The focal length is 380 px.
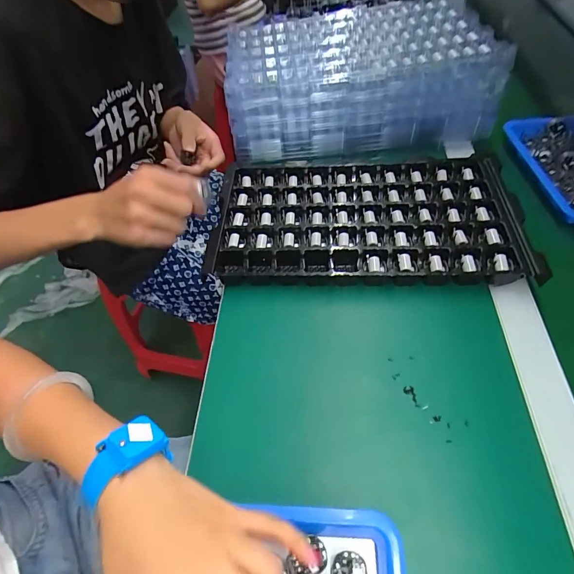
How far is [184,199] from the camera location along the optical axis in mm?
391

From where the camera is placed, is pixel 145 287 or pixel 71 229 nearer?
pixel 71 229

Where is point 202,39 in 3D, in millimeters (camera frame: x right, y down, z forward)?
(-260, -756, 1165)

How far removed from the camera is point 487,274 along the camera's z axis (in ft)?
1.294

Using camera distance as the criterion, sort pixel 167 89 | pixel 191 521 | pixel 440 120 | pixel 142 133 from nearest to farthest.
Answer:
pixel 191 521 → pixel 440 120 → pixel 142 133 → pixel 167 89

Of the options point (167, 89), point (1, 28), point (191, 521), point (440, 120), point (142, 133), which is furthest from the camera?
point (167, 89)

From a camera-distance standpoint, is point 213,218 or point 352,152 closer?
point 352,152

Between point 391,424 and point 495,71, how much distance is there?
46.1cm

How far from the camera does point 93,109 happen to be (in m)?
0.519

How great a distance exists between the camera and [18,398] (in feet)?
0.945

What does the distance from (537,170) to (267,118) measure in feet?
1.238

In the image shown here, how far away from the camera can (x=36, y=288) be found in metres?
1.332

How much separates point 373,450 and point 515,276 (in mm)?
231

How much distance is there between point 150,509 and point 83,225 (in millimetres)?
302

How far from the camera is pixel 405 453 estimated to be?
322mm

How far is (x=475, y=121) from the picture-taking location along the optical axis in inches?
21.25

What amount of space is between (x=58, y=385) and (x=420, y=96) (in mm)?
541

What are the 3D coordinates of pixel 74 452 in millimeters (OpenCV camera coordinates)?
(-155, 120, 273)

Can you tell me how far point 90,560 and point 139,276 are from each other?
42.7 cm

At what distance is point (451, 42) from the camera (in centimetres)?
51.5

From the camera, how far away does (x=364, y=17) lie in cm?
60.3

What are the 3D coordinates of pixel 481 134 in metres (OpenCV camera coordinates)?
(0.279, -0.219, 0.550)

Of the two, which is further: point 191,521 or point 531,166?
point 531,166
